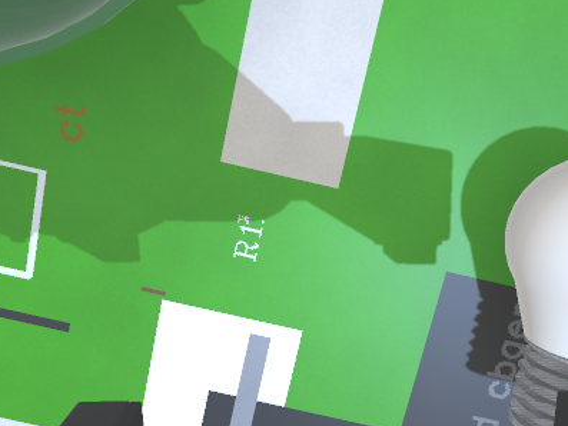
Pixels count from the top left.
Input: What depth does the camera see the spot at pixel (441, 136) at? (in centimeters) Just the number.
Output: 15.8
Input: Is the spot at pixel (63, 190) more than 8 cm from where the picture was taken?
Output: Yes.
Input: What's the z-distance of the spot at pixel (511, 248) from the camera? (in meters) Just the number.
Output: 0.138
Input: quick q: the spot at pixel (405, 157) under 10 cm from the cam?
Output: No.
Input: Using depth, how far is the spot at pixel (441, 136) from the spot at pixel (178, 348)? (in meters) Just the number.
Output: 0.108
